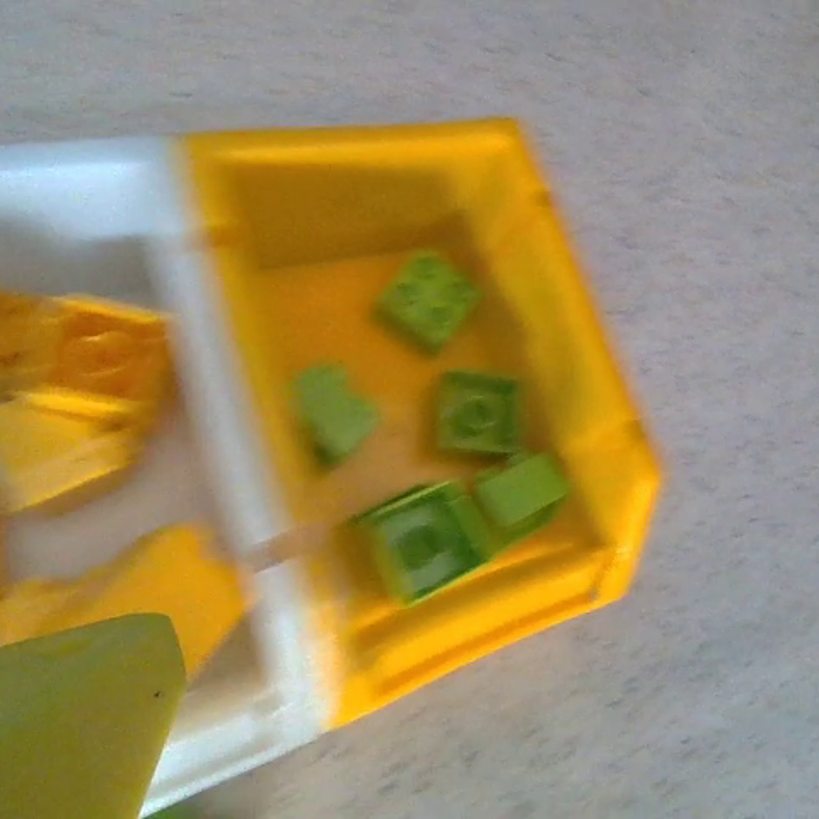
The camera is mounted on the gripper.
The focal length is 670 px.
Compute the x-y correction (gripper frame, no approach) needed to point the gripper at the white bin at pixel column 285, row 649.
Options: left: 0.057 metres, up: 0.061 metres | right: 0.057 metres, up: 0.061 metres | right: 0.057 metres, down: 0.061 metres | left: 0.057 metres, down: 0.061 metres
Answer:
left: 0.057 metres, down: 0.061 metres
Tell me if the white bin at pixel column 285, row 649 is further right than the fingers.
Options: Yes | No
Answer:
No
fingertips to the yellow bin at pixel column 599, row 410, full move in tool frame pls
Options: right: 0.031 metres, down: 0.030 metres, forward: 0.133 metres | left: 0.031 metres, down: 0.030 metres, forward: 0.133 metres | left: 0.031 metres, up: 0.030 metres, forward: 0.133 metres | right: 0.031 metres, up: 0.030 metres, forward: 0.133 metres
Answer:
right: 0.031 metres, down: 0.030 metres, forward: 0.133 metres
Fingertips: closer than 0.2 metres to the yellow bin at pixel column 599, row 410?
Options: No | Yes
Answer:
Yes
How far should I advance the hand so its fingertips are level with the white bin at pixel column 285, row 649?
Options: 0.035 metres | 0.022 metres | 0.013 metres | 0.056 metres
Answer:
0.056 metres
